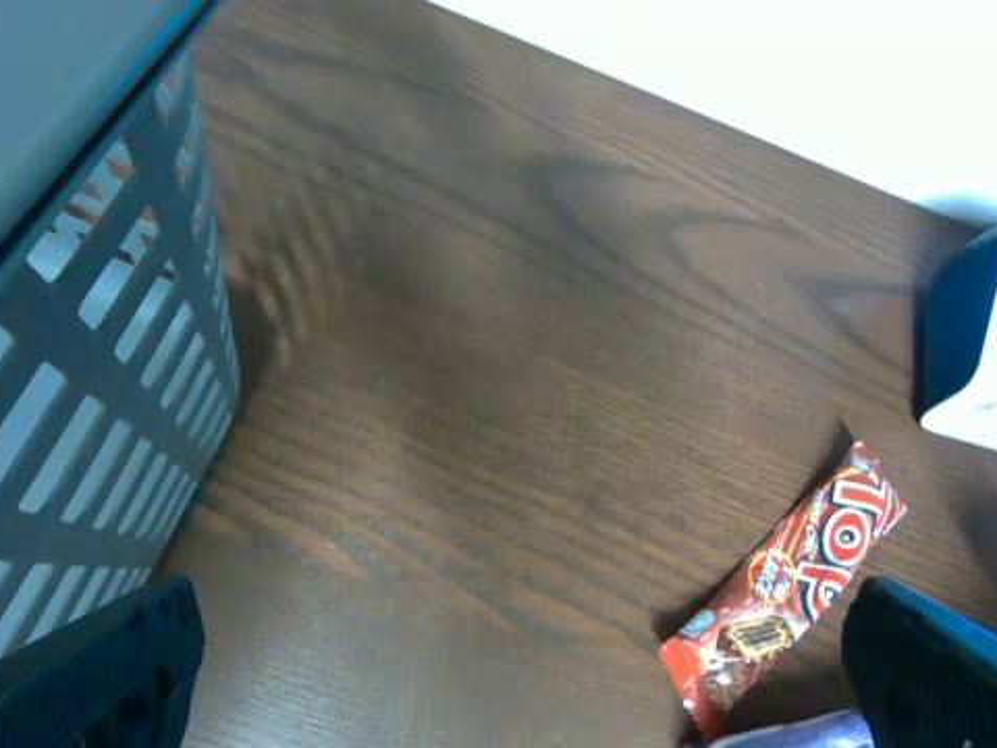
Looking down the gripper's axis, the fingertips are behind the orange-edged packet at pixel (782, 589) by 19.1 centimetres.
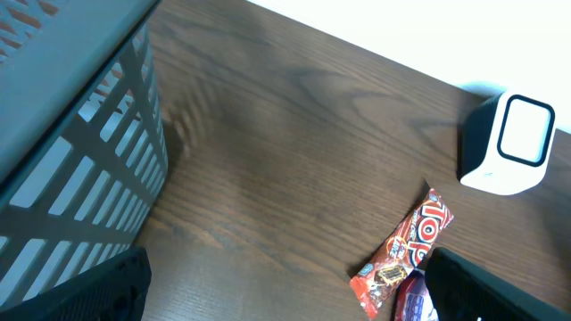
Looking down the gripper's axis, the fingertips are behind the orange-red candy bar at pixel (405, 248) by 19.5 centimetres.
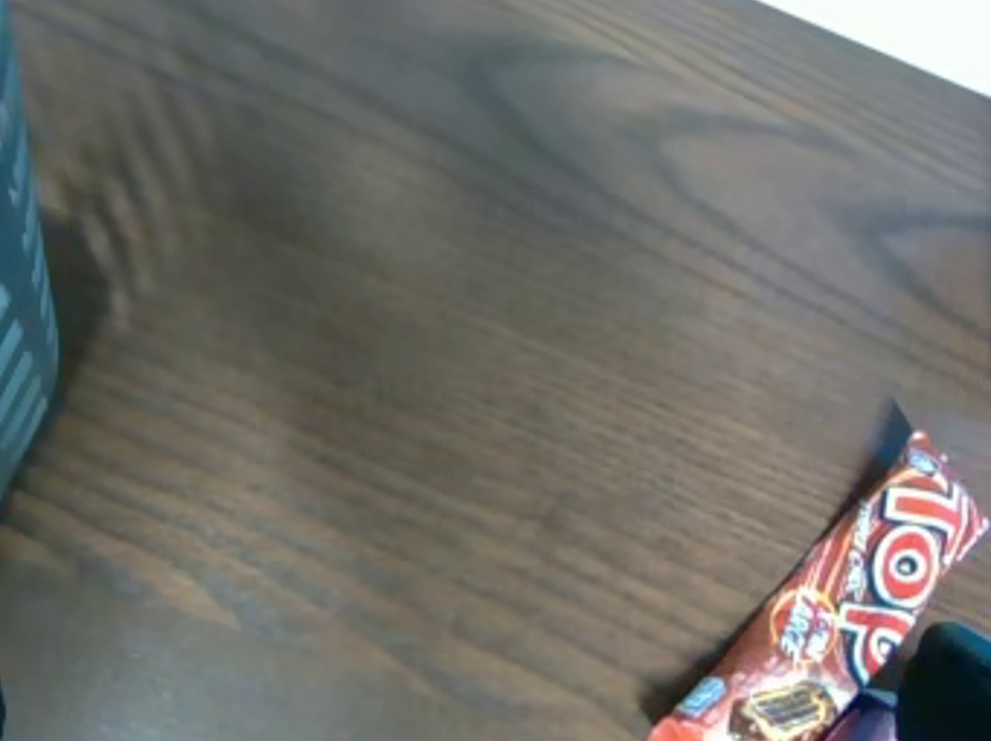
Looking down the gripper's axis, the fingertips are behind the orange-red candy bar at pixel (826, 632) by 19.3 centimetres.
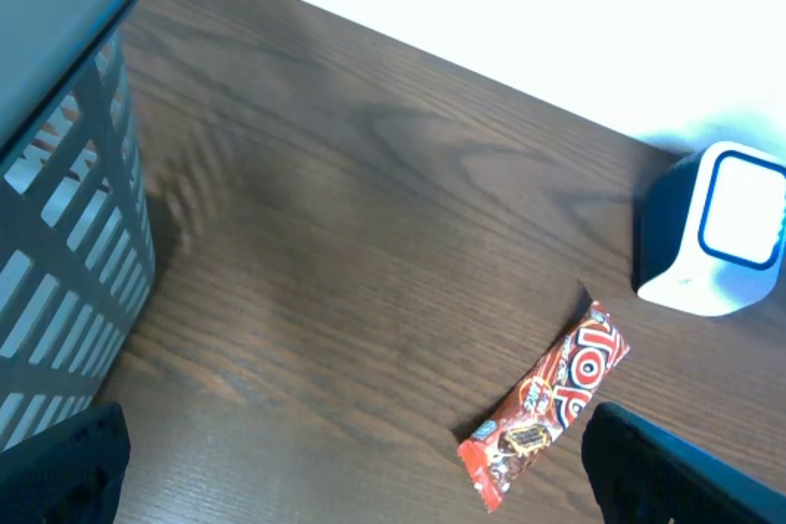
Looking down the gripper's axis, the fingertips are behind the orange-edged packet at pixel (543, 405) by 19.4 centimetres.
